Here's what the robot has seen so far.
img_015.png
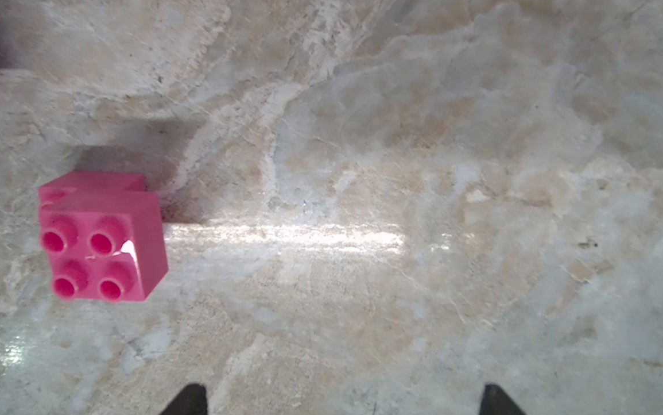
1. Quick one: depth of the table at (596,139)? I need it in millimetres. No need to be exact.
That's 142 mm.
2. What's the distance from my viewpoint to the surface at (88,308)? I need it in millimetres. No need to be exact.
Estimated at 196 mm.
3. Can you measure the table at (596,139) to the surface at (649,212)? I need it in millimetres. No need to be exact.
The distance is about 39 mm.
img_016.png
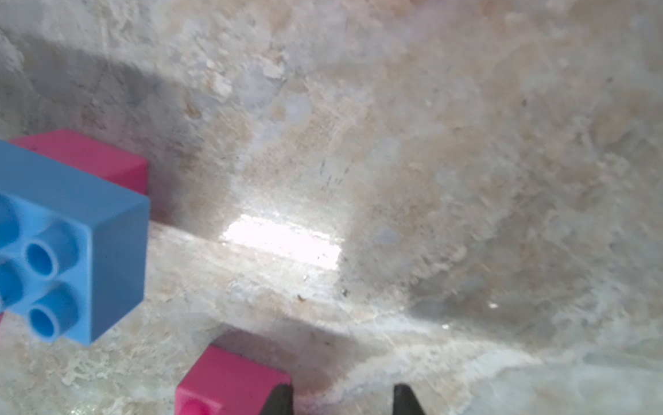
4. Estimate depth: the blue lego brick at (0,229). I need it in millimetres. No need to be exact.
Around 89 mm.
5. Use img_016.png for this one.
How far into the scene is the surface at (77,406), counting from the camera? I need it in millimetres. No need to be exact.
That's 176 mm.
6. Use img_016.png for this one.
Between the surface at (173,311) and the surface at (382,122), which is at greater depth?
It would be the surface at (173,311).
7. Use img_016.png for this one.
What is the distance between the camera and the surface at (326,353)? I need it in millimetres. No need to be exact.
The surface at (326,353) sits about 129 mm away.
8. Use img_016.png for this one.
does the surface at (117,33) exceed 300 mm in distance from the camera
nope
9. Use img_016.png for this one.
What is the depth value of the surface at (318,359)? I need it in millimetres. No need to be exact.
131 mm.
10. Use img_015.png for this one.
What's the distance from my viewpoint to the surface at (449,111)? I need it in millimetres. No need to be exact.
About 144 mm.
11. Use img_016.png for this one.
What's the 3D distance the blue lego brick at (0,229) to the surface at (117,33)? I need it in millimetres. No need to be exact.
Around 57 mm.
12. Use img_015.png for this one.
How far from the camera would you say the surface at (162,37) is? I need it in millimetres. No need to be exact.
Its depth is about 145 mm.
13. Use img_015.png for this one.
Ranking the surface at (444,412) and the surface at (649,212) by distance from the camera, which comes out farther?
The surface at (444,412), by depth.
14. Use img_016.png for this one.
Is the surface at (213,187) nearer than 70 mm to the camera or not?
nope
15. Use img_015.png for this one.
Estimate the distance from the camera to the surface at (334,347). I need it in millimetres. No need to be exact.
Its depth is about 190 mm.
